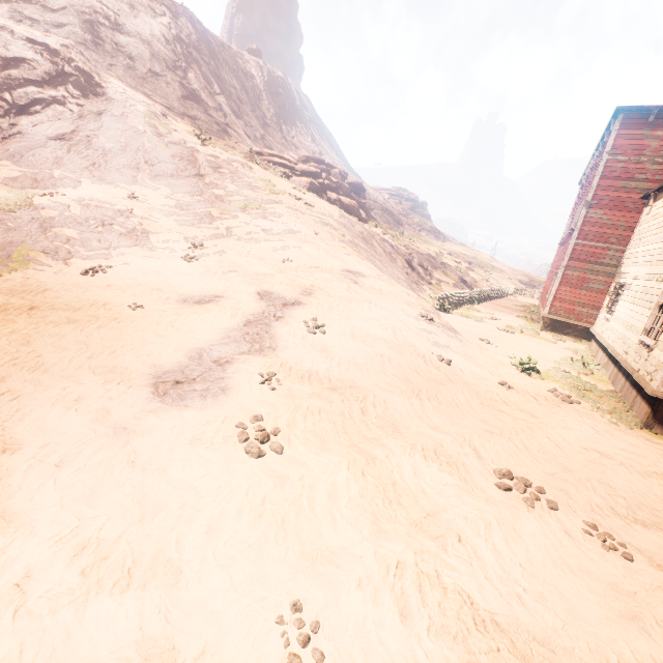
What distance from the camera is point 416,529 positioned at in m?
3.84

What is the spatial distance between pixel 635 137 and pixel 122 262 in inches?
893

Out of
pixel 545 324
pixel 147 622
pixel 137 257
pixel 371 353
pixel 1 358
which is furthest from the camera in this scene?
pixel 545 324

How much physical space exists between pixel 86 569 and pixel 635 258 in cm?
1853

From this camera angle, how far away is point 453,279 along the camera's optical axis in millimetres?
32625

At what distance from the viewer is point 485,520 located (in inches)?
165

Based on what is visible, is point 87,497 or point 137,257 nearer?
point 87,497

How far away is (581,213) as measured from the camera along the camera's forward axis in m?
17.0

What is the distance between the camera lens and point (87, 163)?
15133 millimetres

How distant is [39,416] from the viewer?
14.6ft

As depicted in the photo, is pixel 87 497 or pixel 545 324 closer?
pixel 87 497

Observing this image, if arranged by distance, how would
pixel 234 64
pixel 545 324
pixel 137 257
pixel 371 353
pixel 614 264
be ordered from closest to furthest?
pixel 371 353, pixel 137 257, pixel 614 264, pixel 545 324, pixel 234 64

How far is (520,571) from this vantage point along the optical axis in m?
3.58

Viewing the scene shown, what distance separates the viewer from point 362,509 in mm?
3963

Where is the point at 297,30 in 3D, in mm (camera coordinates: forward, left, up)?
(72812, 7395, 66100)

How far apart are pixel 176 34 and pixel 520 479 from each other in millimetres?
44753

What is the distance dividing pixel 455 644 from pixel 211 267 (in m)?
10.7

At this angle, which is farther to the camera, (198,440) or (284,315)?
(284,315)

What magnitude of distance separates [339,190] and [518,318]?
18689 millimetres

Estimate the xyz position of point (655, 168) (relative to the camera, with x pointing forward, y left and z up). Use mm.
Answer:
(15367, -15007, 7564)

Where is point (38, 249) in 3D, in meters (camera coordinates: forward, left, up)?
(10.30, 9.10, 2.56)

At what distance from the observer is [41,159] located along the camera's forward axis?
14805mm

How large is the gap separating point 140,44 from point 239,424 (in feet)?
120
